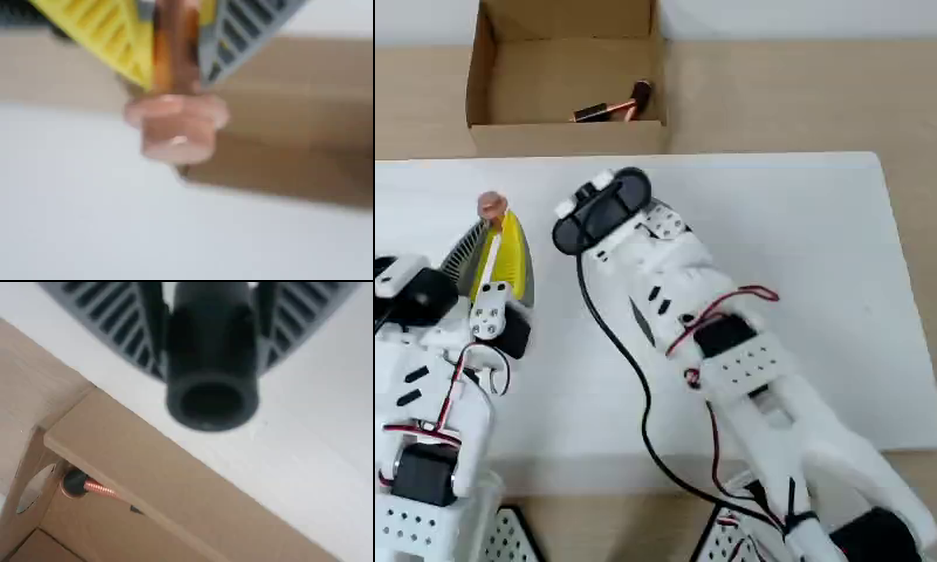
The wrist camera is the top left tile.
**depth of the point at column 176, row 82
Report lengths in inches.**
It's 5.0 in away.

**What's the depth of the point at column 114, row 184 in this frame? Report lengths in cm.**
34.6 cm or so.

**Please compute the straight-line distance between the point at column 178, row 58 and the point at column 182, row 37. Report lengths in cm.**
The distance is about 1.1 cm.

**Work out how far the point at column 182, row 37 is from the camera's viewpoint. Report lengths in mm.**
Depth: 129 mm.

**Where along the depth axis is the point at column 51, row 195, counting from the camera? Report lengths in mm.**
The camera is 347 mm from the point at column 51, row 195.

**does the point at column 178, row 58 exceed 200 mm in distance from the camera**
No

